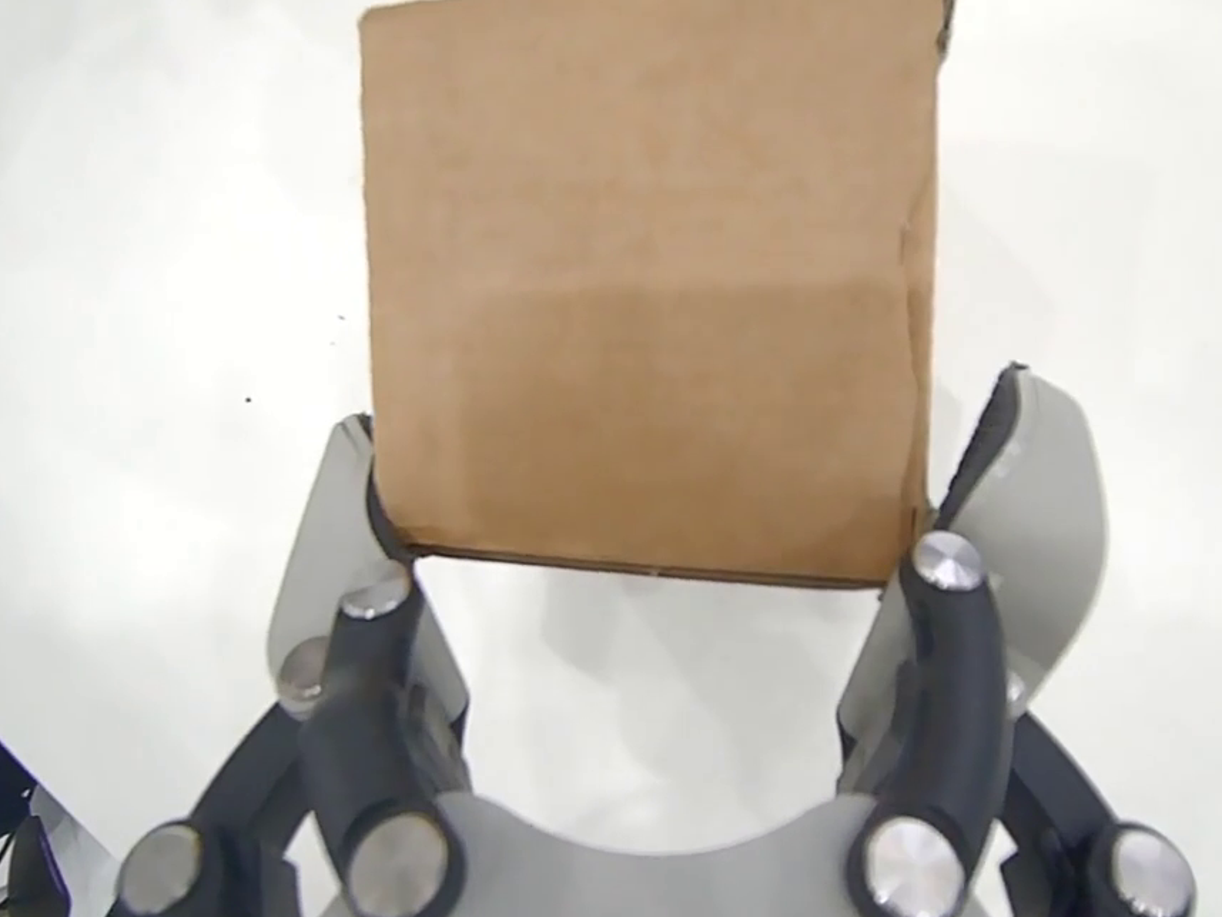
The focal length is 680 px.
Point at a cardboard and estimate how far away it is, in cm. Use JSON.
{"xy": [652, 210], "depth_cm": 8.8}
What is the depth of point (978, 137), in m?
0.158
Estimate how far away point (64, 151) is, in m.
0.200
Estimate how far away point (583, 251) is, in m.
0.091
